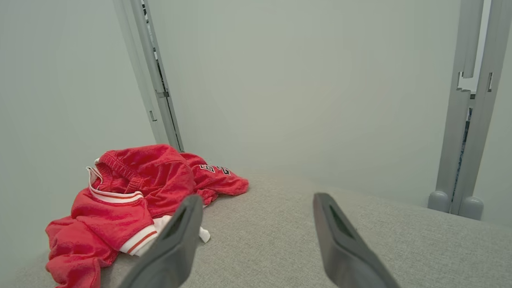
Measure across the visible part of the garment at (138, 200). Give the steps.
Actual size ≈ 26.1 cm
Edge pixels: (50, 272), (195, 155)
Size in the image = sqrt((195 - 50)^2 + (272 - 155)^2) = 186 px
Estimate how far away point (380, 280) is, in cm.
7.1
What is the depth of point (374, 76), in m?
0.64
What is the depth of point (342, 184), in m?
0.81
